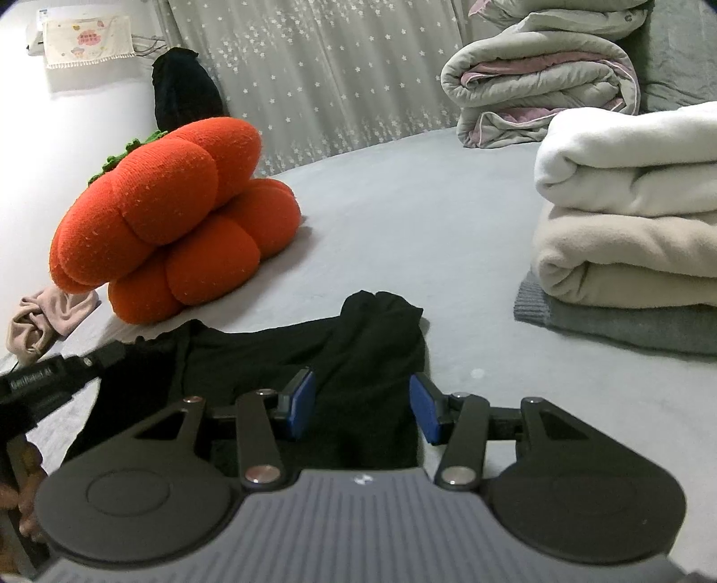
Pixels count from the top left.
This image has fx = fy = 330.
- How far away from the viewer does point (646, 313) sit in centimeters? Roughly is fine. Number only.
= 13
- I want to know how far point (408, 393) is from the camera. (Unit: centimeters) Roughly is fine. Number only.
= 17
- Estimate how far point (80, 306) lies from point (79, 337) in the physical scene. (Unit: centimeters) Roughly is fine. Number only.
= 13
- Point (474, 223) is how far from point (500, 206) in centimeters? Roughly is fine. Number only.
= 5
